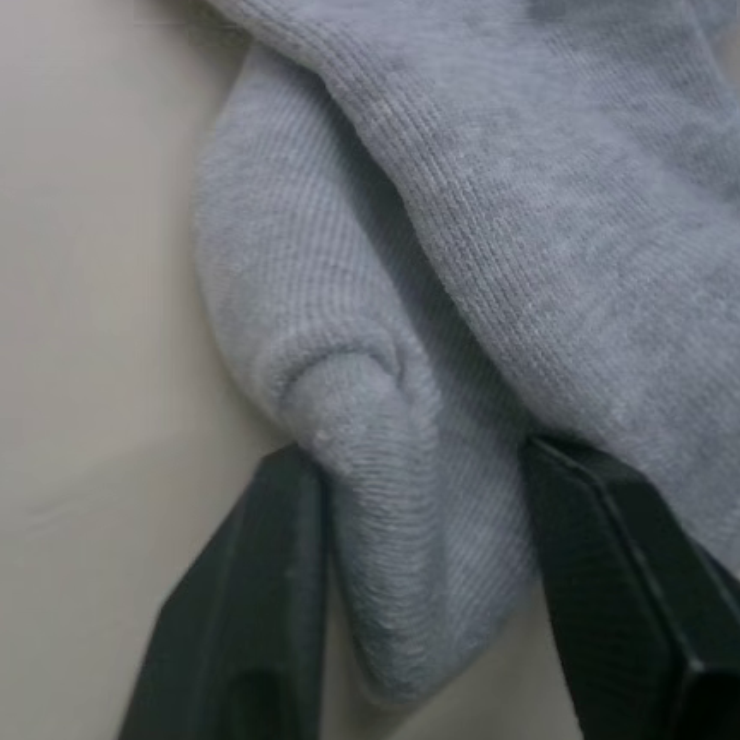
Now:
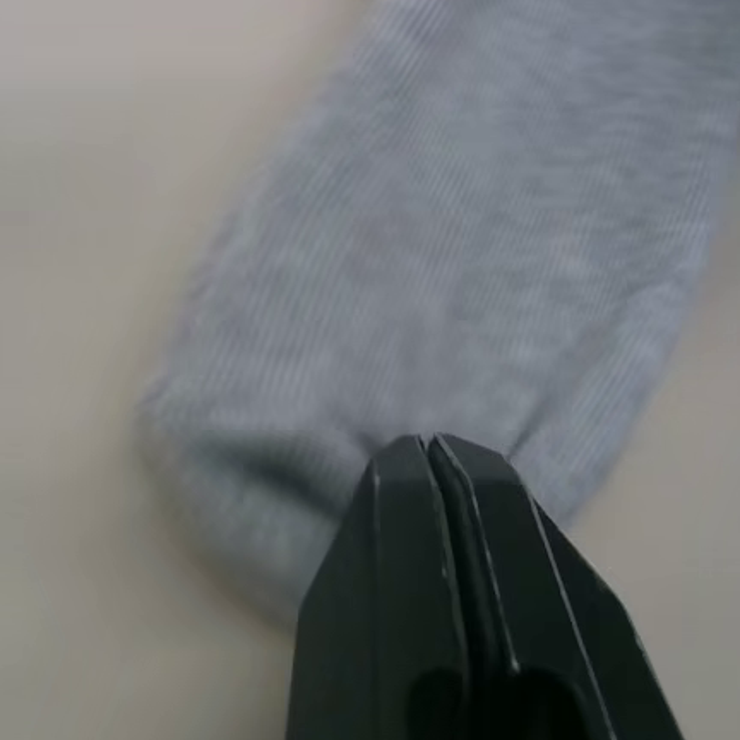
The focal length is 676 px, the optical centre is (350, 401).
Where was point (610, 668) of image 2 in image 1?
on the gripper
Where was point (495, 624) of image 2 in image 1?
on the gripper
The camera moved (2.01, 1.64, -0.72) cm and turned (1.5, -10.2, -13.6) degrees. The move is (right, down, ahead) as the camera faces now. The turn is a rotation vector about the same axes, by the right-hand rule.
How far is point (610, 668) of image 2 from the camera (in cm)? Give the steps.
Same point in image 1: it moves with the camera, so can't triangulate
Estimated depth ≈ 5.8 cm
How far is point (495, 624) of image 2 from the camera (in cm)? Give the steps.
Same point in image 1: it moves with the camera, so can't triangulate
Estimated depth ≈ 6.0 cm
